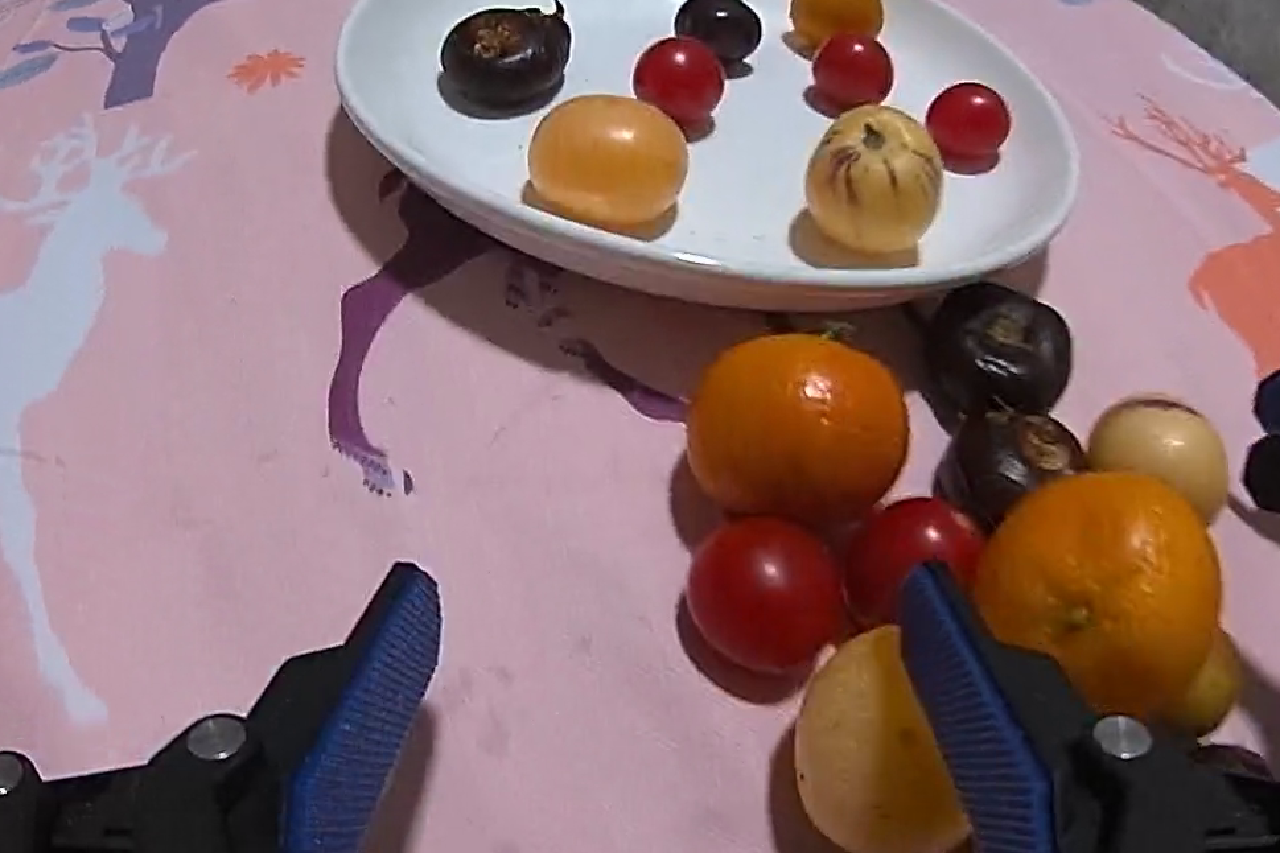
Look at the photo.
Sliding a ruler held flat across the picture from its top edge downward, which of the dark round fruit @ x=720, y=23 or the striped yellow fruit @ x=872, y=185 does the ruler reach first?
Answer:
the dark round fruit
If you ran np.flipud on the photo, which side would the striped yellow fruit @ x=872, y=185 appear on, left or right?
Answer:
right
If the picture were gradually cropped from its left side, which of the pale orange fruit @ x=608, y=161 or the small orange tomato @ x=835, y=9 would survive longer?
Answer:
the small orange tomato
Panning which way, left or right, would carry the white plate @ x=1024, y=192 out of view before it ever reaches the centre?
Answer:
left
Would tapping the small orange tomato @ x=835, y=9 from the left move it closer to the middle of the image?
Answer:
no
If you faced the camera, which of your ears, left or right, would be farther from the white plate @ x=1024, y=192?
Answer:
right
